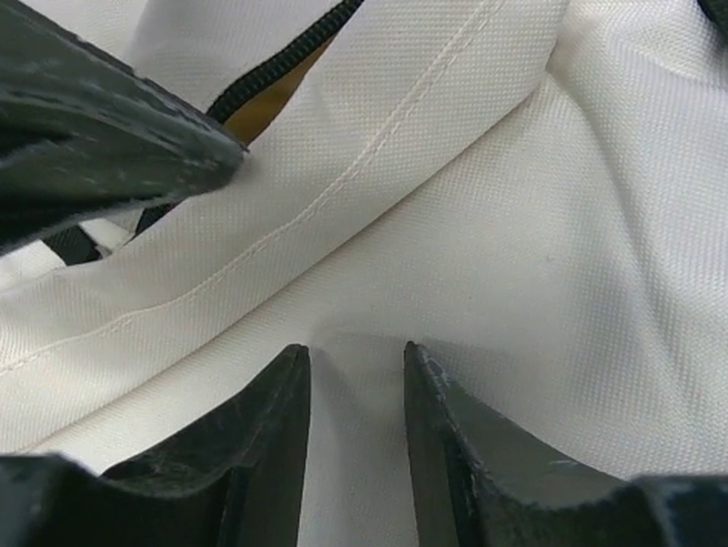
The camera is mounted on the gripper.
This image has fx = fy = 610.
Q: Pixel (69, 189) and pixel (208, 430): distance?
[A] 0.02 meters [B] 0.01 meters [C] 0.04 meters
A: C
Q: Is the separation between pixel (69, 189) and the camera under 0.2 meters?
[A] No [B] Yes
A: B
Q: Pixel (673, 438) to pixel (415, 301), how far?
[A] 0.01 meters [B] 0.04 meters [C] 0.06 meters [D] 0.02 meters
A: C
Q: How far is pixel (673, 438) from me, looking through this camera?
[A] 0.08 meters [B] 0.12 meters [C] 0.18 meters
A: B
